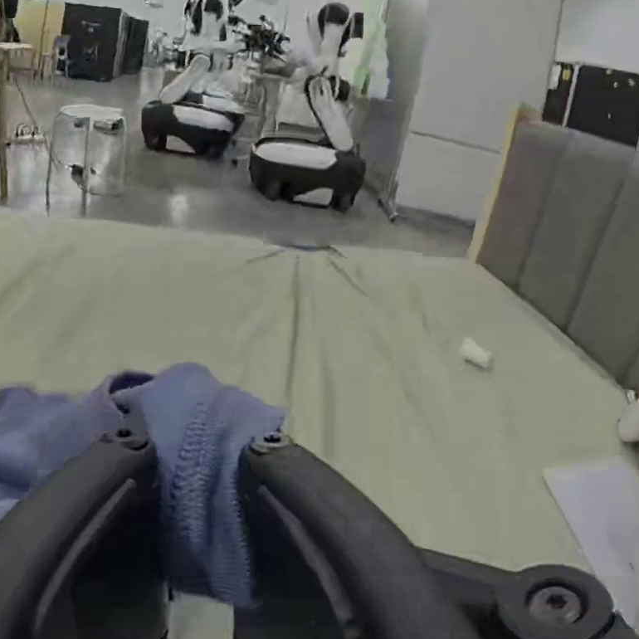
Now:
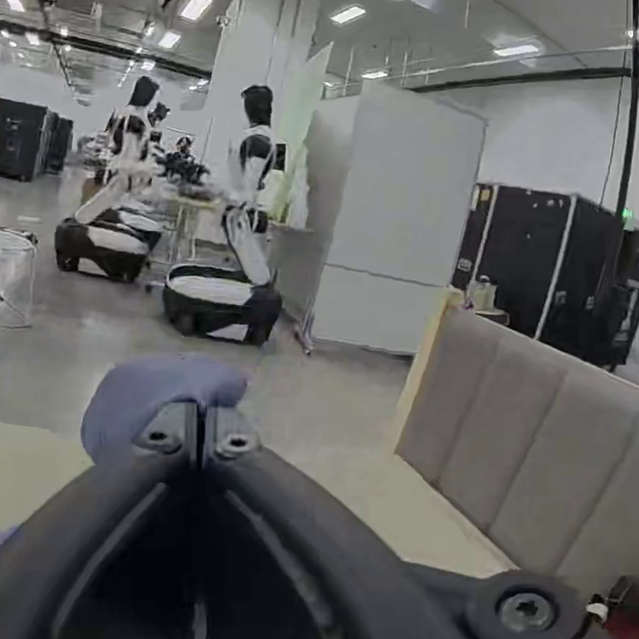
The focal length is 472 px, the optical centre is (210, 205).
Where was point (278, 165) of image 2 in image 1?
[357, 33]
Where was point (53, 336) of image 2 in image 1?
[146, 202]
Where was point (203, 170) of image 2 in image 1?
[283, 38]
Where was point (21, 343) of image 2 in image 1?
[116, 208]
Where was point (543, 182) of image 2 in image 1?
[623, 65]
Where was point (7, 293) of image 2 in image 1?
[98, 168]
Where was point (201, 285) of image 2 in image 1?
[286, 151]
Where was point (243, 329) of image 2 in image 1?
[328, 194]
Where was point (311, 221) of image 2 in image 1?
[392, 92]
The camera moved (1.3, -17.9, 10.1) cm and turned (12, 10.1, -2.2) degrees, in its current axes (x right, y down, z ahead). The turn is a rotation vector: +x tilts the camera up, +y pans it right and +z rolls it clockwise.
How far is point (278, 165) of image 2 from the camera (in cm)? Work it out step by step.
In image 1: (357, 33)
Lens distortion: too large to triangulate
Depth ≈ 276.3 cm
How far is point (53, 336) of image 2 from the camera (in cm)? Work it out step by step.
In image 1: (146, 202)
Lens distortion: too large to triangulate
Depth ≈ 222.7 cm
